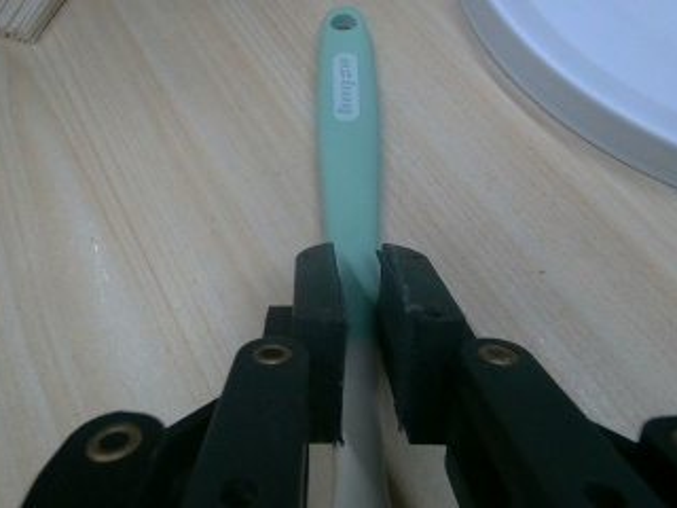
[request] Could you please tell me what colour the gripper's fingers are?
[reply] The gripper's fingers are black.
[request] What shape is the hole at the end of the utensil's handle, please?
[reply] Round or oval
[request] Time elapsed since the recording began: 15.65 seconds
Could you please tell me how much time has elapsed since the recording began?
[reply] 15.65 seconds
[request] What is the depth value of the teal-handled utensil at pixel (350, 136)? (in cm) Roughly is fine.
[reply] 11
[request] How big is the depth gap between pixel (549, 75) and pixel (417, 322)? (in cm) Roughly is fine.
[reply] 6
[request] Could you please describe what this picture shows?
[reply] Two black gripper fingers are positioned around a utensil with a mint-green handle on a light wood-grain surface, with part of a white rounded object at the top right.
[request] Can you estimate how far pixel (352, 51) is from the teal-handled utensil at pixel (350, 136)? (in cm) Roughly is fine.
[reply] 3
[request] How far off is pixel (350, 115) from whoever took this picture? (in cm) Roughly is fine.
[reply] 11
